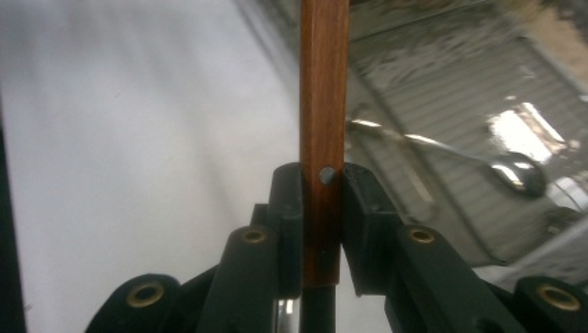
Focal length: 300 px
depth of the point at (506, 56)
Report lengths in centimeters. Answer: The depth is 30.9 cm.
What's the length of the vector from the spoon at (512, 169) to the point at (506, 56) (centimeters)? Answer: roughly 13.7 cm
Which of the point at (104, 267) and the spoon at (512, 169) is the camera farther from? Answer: The spoon at (512, 169) is farther.
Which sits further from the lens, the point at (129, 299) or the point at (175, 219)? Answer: The point at (175, 219), it's more distant.
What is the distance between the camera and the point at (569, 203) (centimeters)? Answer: Maybe 24.1 cm.
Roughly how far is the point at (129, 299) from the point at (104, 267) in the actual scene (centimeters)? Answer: Estimated: 17.3 cm.
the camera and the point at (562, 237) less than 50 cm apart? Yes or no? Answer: Yes.
